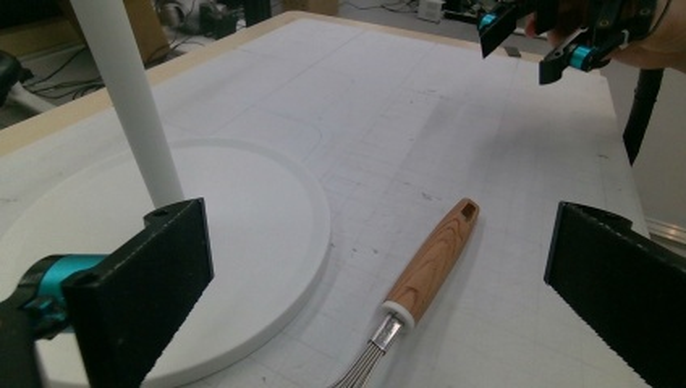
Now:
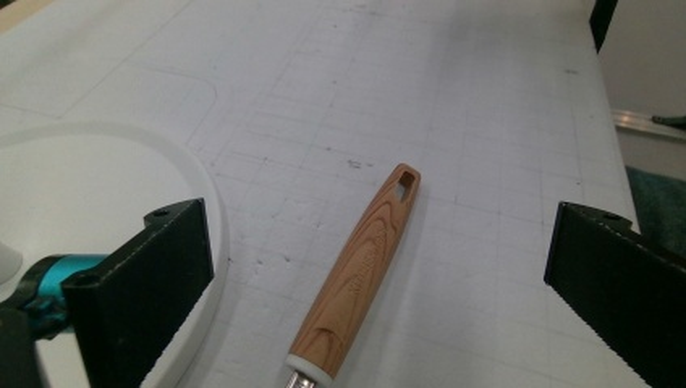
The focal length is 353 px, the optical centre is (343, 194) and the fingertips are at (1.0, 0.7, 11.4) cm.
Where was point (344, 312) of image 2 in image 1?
[425, 281]
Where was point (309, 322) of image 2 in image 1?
[400, 283]
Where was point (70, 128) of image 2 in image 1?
[220, 143]
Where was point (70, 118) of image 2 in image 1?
[218, 136]
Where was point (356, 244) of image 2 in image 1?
[433, 241]
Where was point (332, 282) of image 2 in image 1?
[415, 262]
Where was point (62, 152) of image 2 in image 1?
[214, 158]
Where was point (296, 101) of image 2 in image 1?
[382, 148]
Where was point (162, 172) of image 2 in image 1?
[287, 180]
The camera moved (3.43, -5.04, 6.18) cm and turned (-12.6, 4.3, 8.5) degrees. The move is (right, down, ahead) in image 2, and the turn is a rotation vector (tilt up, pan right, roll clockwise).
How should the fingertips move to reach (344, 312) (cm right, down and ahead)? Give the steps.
Match in image 1: (425, 281)
Lens distortion: small
With the camera's turn undone = (425, 281) rotated by (12.6, -4.3, -8.5) degrees = (402, 191)
Shift in y = 191 - 312 = -121 px
Pixels from centre = 191 - 194 = -3 px
Depth = (focal length * move down - pixels from centre * move ahead) / shift = (353 * (-5.04) - (-3) * 6.18) / (-121) = (-1779.12 - (-18.54)) / (-121) = -1760.58 / (-121) = 14.6 cm
Right of the camera = (x - centre x) * depth / focal length = (344 - 343) * 14.6 / 353 = 0.0 cm
Down from the camera = (y - centre y) * depth / focal length = (312 - 194) * 14.6 / 353 = 4.9 cm
Offset = (right, down, depth) - fingertips = (0.0, 4.9, 14.6) - (1.0, 0.7, 11.4) = (-1.0, 4.2, 3.2) cm
Would closing now pinch that exact spot? no
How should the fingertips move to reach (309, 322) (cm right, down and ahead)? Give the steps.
Match in image 1: (400, 283)
Lens distortion: small
With the camera's turn undone = (400, 283) rotated by (12.6, -4.3, -8.5) degrees = (378, 196)
Shift in y = 196 - 322 = -126 px
Pixels from centre = 196 - 194 = 2 px
Depth = (focal length * move down - pixels from centre * move ahead) / shift = (353 * (-5.04) - 2 * 6.18) / (-126) = (-1779.12 - 12.36) / (-126) = -1791.48 / (-126) = 14.2 cm
Right of the camera = (x - centre x) * depth / focal length = (309 - 343) * 14.2 / 353 = -1.4 cm
Down from the camera = (y - centre y) * depth / focal length = (322 - 194) * 14.2 / 353 = 5.1 cm
Offset = (right, down, depth) - fingertips = (-1.4, 5.1, 14.2) - (1.0, 0.7, 11.4) = (-2.4, 4.4, 2.8) cm
Would closing now pinch that exact spot? no
